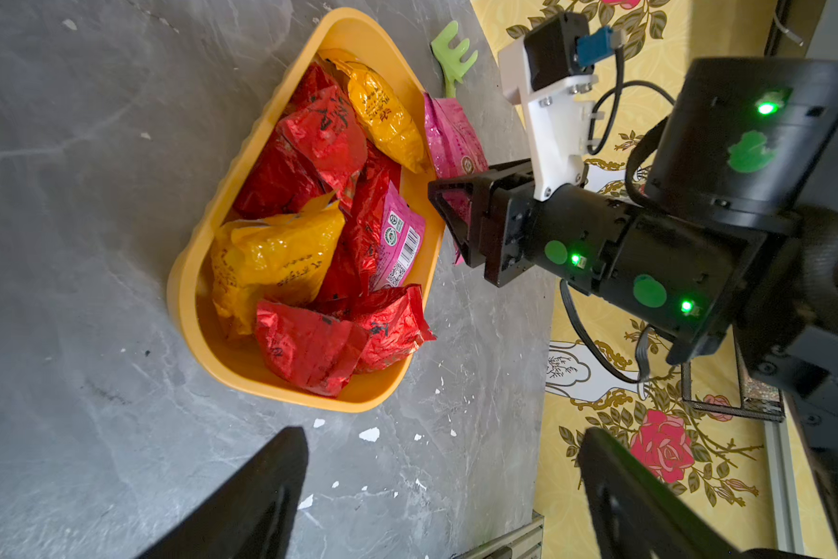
The distance from the fingertips to the red bag at 310,346 is 10cm.
